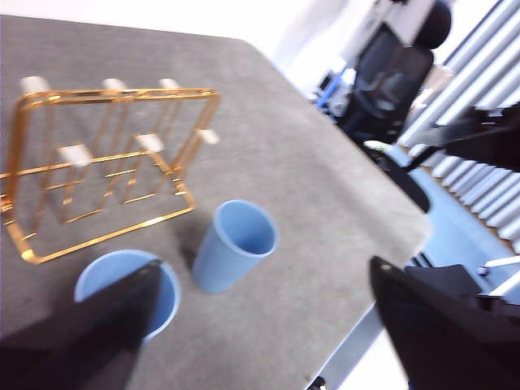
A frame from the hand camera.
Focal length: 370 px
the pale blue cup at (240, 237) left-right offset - Left 3.3 centimetres
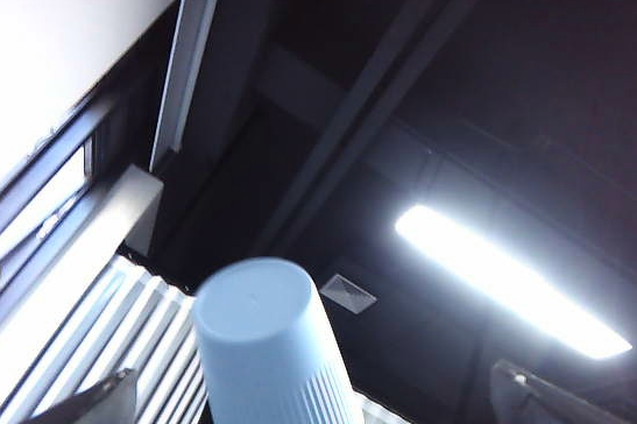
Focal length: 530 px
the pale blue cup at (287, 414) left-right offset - Left 1.3 centimetres
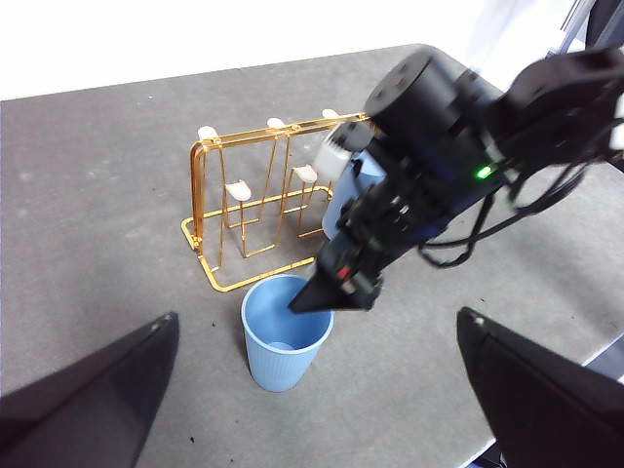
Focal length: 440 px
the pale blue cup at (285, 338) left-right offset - Left 3.7 centimetres
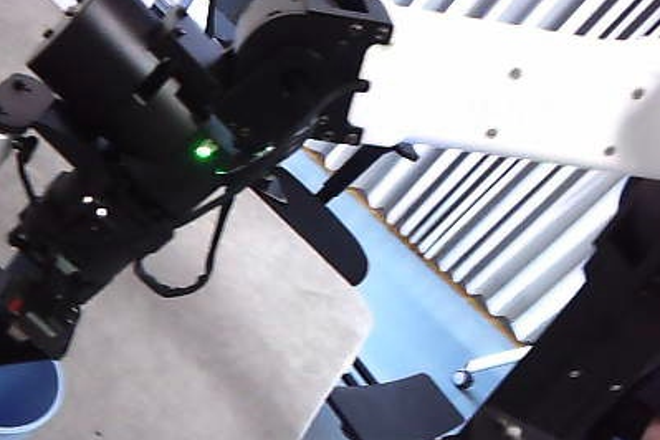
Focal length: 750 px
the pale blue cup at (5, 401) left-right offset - Left 12.6 centimetres
